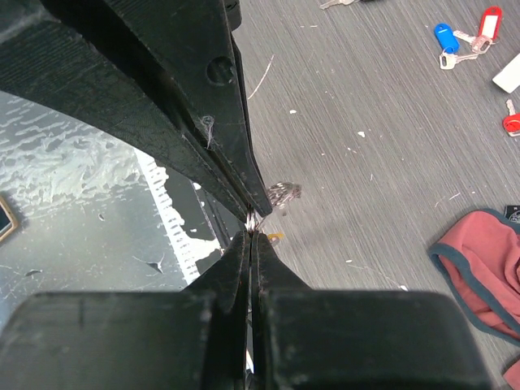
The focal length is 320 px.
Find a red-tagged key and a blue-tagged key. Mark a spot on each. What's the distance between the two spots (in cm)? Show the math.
Red-tagged key: pixel (488, 20), depth ≈ 44.1 cm
Blue-tagged key: pixel (443, 37), depth ≈ 45.2 cm
Offset across the image ≈ 5.9 cm
Depth offset = 45.2 − 44.1 = 1.1 cm
Total distance = √(offset across the image² + depth offset²) = √(5.9² + 1.1²) = 6.0 cm
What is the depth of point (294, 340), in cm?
3.2
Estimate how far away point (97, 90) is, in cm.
7.5
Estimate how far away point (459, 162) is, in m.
0.44
